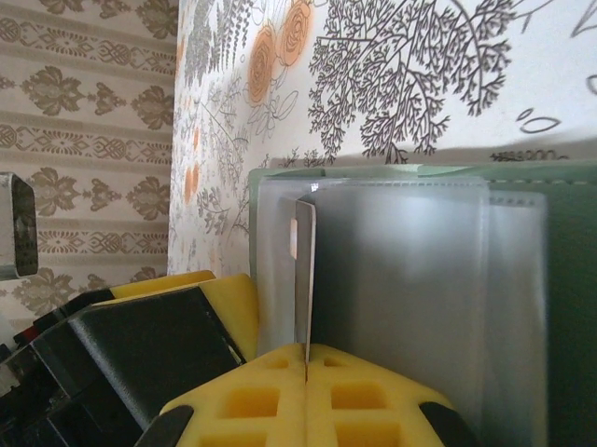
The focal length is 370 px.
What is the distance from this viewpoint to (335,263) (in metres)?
0.103

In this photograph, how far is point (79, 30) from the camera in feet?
1.687

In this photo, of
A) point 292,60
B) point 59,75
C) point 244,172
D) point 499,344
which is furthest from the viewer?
point 59,75

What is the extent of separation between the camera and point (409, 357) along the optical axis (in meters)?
0.080

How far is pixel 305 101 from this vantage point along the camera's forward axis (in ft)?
0.468

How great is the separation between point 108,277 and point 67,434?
494 millimetres

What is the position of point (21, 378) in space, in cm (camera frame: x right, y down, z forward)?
(-9.5, 5.3, 12.2)

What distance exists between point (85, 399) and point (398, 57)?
13.1 centimetres

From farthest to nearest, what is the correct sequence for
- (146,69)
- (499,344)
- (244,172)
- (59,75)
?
(146,69) > (59,75) > (244,172) > (499,344)

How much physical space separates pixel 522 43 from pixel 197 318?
11.3cm

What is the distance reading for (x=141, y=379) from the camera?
0.357 ft

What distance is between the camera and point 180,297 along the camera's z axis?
4.68 inches

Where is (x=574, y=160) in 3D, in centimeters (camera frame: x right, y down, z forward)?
(4.3, -1.0, 5.6)

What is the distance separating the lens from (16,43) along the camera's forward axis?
482 mm

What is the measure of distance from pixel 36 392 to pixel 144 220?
0.471 m

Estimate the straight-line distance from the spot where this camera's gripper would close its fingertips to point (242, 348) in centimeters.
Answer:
4.2

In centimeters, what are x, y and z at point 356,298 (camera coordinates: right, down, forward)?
(1.5, 2.0, 9.5)

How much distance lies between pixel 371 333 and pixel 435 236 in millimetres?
32

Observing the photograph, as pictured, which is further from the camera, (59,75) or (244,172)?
(59,75)

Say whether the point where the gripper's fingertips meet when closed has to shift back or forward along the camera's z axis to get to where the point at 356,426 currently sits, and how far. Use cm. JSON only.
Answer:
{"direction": "back", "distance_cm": 3.5}

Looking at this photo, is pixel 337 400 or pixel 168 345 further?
pixel 168 345

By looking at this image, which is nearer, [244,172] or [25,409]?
[25,409]

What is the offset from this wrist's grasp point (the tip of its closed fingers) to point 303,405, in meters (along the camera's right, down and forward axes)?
(-0.001, -0.004, -0.030)

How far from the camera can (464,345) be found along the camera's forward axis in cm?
6.9

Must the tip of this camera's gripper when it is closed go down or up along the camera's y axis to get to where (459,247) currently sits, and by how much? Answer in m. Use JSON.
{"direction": "up", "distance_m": 0.031}

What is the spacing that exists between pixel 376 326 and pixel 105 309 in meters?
0.079

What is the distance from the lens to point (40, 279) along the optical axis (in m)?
0.505
